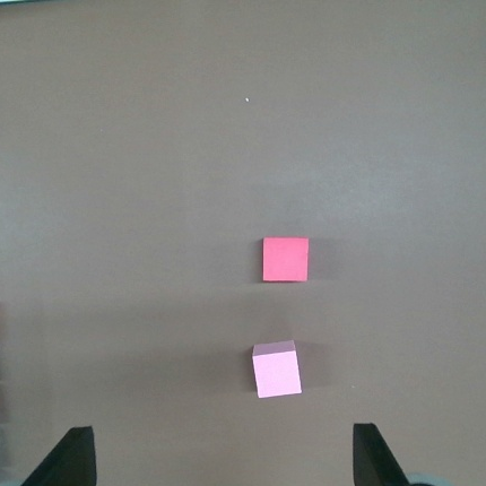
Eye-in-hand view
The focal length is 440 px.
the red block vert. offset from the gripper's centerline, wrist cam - 3.0 cm up
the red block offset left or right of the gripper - 5.7 cm to the right
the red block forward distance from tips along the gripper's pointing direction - 43.0 cm
